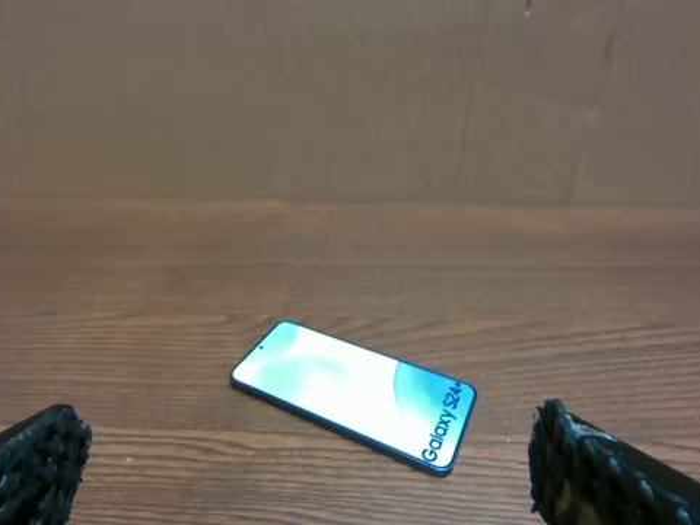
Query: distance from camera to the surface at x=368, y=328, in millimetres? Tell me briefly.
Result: Measured from the camera, the surface at x=368, y=328 is 395 millimetres away.
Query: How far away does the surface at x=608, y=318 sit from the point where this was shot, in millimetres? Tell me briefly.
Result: The distance from the camera to the surface at x=608, y=318 is 422 millimetres.
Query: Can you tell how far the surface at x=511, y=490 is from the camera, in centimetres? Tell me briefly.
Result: The surface at x=511, y=490 has a depth from the camera of 27.2 centimetres.
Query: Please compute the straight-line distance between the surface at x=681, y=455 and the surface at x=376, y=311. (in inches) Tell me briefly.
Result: From the surface at x=681, y=455 to the surface at x=376, y=311 it is 8.9 inches.
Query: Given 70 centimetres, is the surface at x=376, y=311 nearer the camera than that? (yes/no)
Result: Yes.
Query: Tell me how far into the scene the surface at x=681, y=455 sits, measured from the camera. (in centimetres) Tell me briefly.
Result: The estimated depth of the surface at x=681, y=455 from the camera is 29.9 centimetres.
